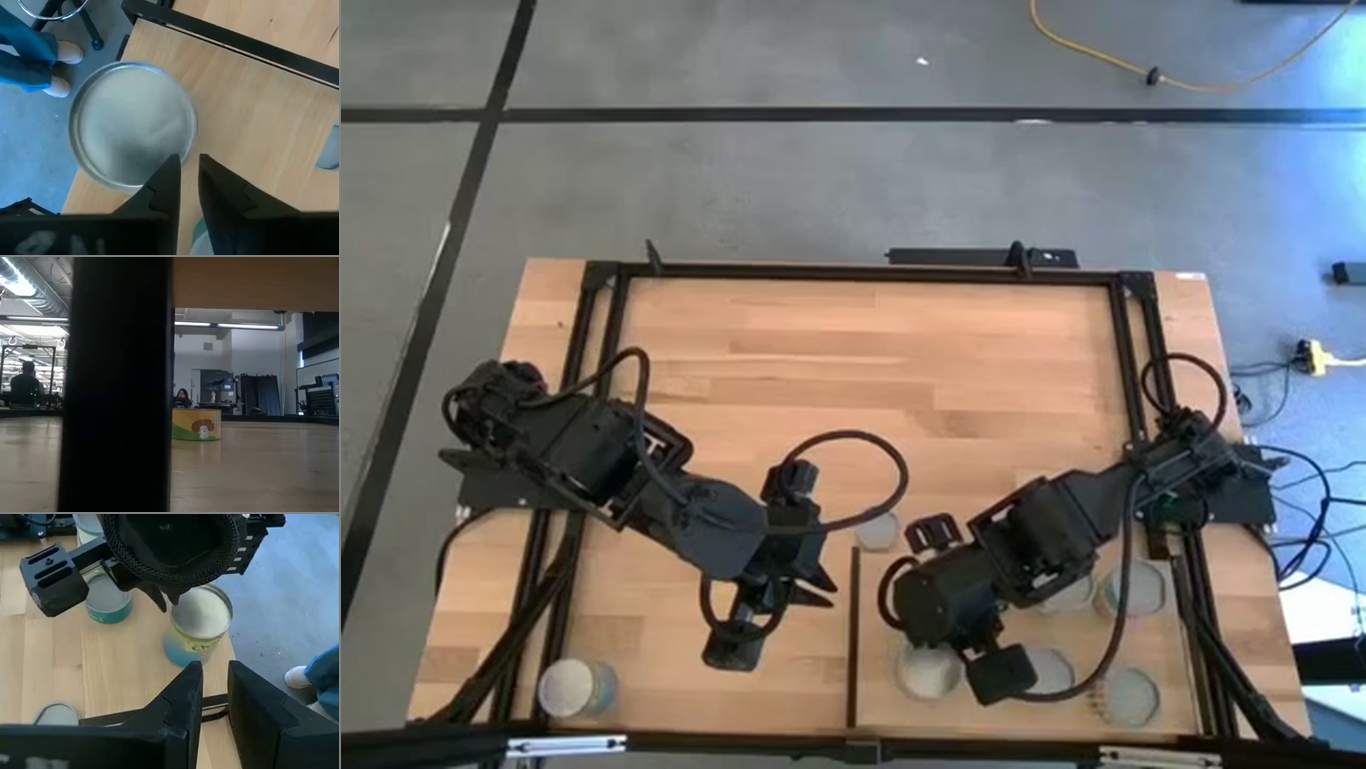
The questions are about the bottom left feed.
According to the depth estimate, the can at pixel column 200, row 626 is 0.31 m from the camera.
